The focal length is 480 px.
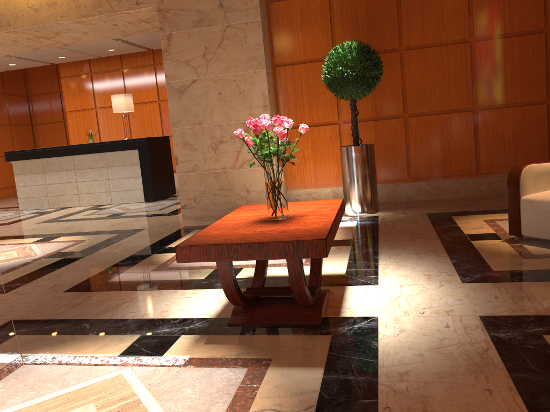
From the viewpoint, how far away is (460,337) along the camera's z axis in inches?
87.0

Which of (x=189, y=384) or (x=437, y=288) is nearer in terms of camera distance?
(x=189, y=384)

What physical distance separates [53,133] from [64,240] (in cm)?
866

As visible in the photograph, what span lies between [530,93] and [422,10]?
1.58 meters

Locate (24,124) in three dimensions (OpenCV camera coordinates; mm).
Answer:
(-6818, -1696, 12951)

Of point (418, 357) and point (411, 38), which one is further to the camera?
point (411, 38)

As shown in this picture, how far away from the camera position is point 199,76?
599cm

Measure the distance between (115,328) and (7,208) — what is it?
8412mm

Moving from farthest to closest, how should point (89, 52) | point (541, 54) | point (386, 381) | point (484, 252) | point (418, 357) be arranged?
point (89, 52) > point (541, 54) > point (484, 252) > point (418, 357) > point (386, 381)

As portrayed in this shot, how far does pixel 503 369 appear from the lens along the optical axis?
6.23 ft

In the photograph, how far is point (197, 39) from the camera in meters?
5.93

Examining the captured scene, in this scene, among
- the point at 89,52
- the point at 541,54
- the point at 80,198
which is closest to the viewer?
the point at 541,54

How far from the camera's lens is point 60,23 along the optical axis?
635cm

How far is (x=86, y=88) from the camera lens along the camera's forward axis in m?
11.0

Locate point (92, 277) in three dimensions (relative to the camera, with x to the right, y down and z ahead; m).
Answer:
(-1.48, 0.74, 3.86)

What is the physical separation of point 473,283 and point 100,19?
570 centimetres

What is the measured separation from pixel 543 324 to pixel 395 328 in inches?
26.9

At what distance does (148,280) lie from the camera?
3627 millimetres

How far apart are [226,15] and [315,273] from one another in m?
3.98

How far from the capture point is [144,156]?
834cm

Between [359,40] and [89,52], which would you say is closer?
[359,40]

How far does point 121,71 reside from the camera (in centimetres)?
1072

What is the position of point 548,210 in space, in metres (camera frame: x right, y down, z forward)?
(1.97, 0.17, 3.44)
